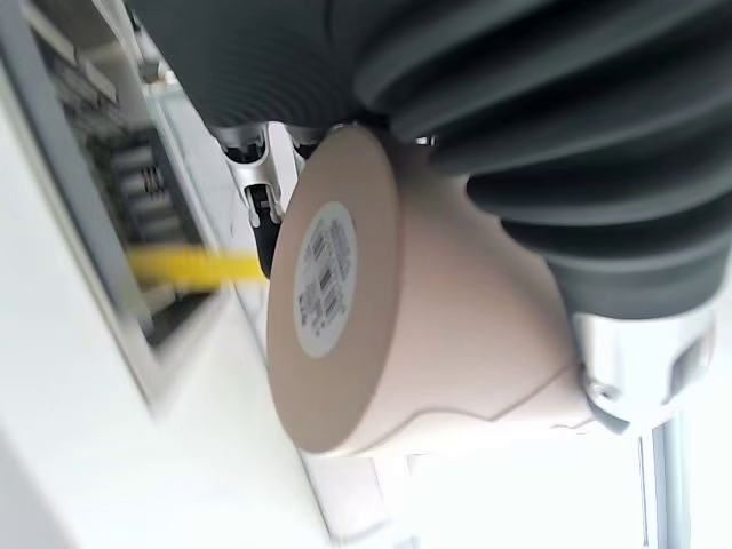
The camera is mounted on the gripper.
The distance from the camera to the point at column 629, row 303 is 6 cm.
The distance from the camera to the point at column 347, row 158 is 8 cm.
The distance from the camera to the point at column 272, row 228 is 15 cm.
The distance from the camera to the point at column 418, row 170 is 7 cm.
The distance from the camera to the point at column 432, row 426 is 8 cm.
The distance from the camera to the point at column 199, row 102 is 8 cm.
